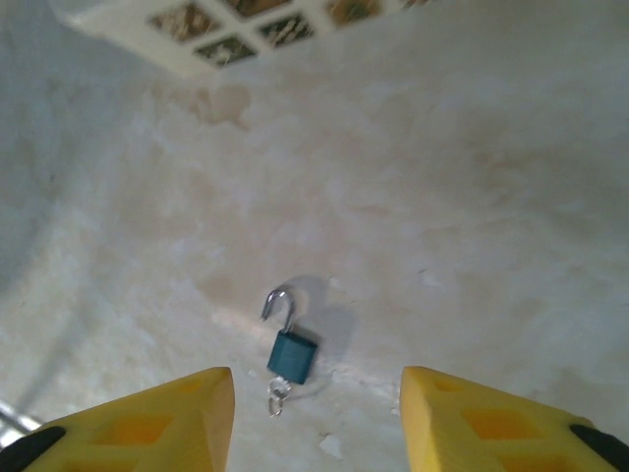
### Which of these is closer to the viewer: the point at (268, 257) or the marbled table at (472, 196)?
the marbled table at (472, 196)

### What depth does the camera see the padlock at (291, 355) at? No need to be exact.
22 cm

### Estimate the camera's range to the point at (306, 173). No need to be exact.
22 cm

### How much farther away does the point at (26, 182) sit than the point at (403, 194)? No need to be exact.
9 cm

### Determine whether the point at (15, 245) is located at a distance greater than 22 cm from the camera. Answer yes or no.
yes

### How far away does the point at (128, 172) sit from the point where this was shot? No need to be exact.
27 cm

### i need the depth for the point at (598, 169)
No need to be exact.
18 cm

